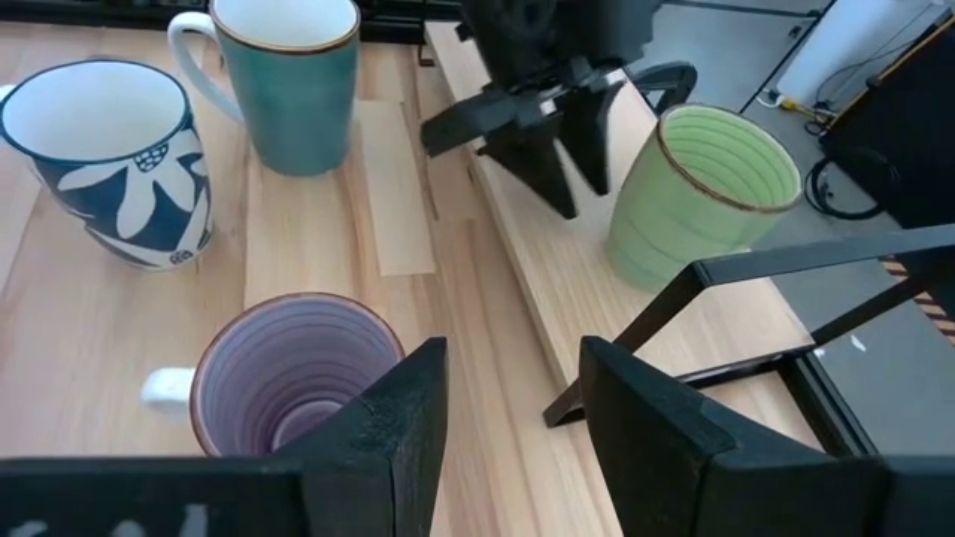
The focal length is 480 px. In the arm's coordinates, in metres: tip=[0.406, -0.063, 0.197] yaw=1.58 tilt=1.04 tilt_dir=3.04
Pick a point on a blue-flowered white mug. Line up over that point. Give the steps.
Blue-flowered white mug: pixel (112, 166)
Where the gripper would land: (425, 529)
Error right in the picture ≈ -0.178 m
Error up in the picture ≈ 0.136 m
Picture right, in the arm's axes = (cos(yaw), sin(yaw)) = (cos(1.58), sin(1.58)) = (-0.009, 1.000)
Picture up, in the arm's axes = (-sin(yaw), cos(yaw)) = (-1.000, -0.009)
Move = error right · picture right + error up · picture up = -0.178 · (-0.009, 1.000) + 0.136 · (-1.000, -0.009) = (-0.134, -0.179) m
Goal = tip + move = (0.406, -0.063) + (-0.134, -0.179) = (0.272, -0.242) m
Length of the move = √((-0.134)² + (-0.179)²) = 0.224 m
Lined up before moving (within 0.02 m)? 0.224 ≥ 0.02, so no
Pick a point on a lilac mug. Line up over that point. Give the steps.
Lilac mug: pixel (296, 375)
Where the gripper would land: (425, 529)
Error right in the picture ≈ -0.078 m
Error up in the picture ≈ 0.063 m
Picture right, in the arm's axes = (cos(yaw), sin(yaw)) = (cos(1.58), sin(1.58)) = (-0.009, 1.000)
Picture up, in the arm's axes = (-sin(yaw), cos(yaw)) = (-1.000, -0.009)
Move = error right · picture right + error up · picture up = -0.078 · (-0.009, 1.000) + 0.063 · (-1.000, -0.009) = (-0.062, -0.079) m
Goal = tip + move = (0.406, -0.063) + (-0.062, -0.079) = (0.344, -0.142) m
Length of the move = √((-0.062)² + (-0.079)²) = 0.100 m
Lined up before moving (within 0.02 m)? 0.100 ≥ 0.02, so no
